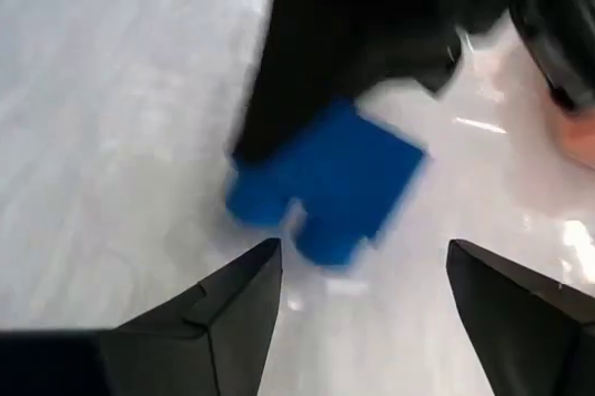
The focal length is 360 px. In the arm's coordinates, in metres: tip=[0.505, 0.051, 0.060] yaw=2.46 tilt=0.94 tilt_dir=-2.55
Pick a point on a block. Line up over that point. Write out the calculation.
Block: pixel (326, 182)
Spot straight below the gripper: (305, 303)
Gap right in the picture ≈ -0.012 m (as if seen from straight overhead; perspective puts the point's pixel right of the landing spot)
Gap up in the picture ≈ 0.023 m
Picture right, in the arm's axes = (cos(yaw), sin(yaw)) = (cos(2.46), sin(2.46)) = (-0.777, 0.630)
Picture up, in the arm's axes = (-sin(yaw), cos(yaw)) = (-0.630, -0.777)
Move = gap right × picture right + gap up × picture up = -0.012 × (-0.777, 0.630) + 0.023 × (-0.630, -0.777) = (-0.005, -0.025) m
New position = tip + move = (0.505, 0.051) + (-0.005, -0.025) = (0.500, 0.026) m
Distance to move = √((-0.005)² + (-0.025)²) = 0.025 m
Already lined up (within 0.02 m)? 0.025 ≥ 0.02, so no
